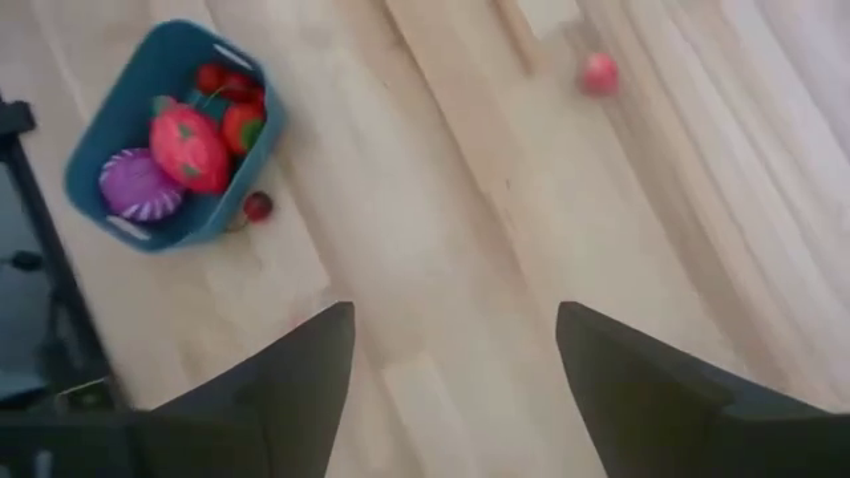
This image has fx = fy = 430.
**Is the tupperware neither right of the centre nor in the exact middle of the photo?
Options: no | yes**
yes

**If this picture were projected onto a translucent screen, which side would the tupperware be on for someone watching from behind it: right or left?
Options: left | right**
right

**If this photo were printed across a two-page spread, which page would the dark red cherry @ (256, 206) be on, left or right?
Options: right | left**
left

